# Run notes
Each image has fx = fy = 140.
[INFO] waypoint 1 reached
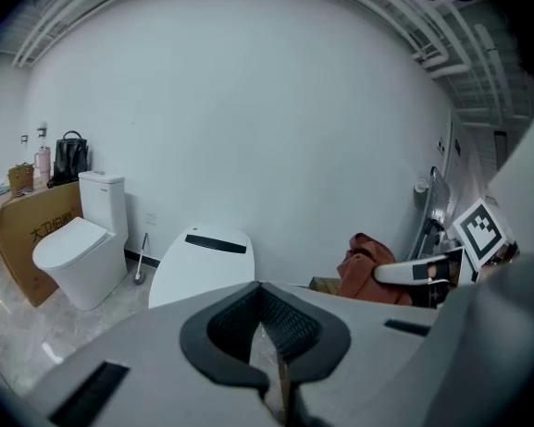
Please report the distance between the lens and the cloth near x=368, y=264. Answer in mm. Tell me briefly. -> Looks like 168 mm.
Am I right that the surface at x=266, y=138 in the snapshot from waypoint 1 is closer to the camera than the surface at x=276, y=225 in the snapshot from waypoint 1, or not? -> Yes.
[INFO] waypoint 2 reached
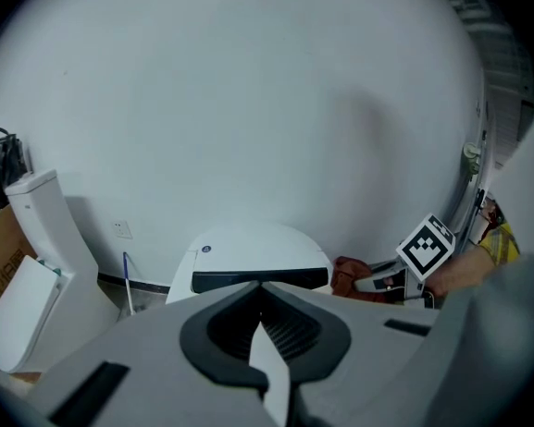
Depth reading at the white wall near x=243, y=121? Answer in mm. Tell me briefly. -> Roughly 302 mm from the viewpoint.
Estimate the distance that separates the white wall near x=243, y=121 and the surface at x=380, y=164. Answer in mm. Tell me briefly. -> Best guess: 485 mm.
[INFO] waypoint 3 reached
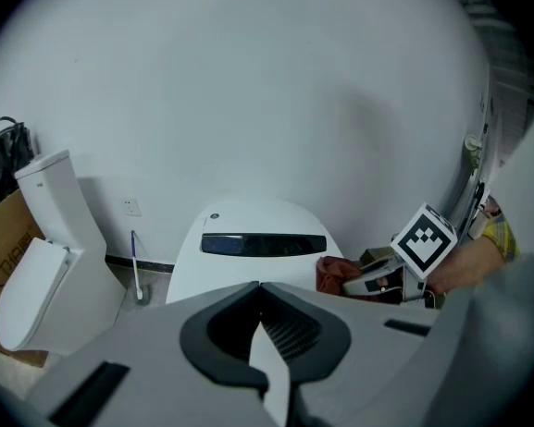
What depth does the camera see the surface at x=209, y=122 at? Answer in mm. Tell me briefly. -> Around 331 mm.
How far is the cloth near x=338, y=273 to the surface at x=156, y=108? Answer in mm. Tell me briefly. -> Around 608 mm, point to point.
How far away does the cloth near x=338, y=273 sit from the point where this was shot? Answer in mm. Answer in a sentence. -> Its depth is about 234 mm.
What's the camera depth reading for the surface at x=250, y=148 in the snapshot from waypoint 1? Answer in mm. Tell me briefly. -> Close to 719 mm.
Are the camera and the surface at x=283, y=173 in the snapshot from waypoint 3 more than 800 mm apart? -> No.
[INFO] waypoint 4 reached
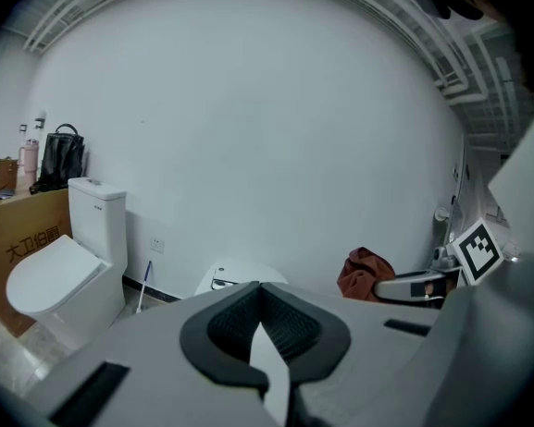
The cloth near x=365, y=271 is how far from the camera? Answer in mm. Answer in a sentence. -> The cloth near x=365, y=271 sits about 178 mm away.
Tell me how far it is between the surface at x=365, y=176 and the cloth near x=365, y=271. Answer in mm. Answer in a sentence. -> My estimate is 672 mm.
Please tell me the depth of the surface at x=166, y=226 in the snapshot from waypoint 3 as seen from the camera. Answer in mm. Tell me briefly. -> Estimated at 492 mm.
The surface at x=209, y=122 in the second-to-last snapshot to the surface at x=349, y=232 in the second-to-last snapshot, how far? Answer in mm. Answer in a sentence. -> They're about 766 mm apart.
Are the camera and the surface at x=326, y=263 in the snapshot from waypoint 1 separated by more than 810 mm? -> Yes.
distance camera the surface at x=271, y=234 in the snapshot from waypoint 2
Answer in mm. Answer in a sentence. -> I'd say 387 mm.
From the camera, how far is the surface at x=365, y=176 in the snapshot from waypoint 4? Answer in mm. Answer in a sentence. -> The depth is 656 mm.
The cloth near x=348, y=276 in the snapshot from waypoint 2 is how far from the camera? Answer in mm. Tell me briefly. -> 253 mm.
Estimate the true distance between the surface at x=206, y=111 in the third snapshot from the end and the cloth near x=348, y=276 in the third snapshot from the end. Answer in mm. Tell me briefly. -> Approximately 489 mm.
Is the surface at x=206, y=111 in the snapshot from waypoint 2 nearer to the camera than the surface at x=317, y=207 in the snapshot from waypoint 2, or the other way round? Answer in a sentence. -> The surface at x=206, y=111 in the snapshot from waypoint 2 is nearer.
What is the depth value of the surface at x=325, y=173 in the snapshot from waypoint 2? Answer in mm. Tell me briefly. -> Close to 403 mm.
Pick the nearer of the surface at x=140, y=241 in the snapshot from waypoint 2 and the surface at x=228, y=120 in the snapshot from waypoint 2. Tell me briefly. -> the surface at x=228, y=120 in the snapshot from waypoint 2
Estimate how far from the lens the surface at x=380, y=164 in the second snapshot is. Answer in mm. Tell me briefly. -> Depth: 416 mm.
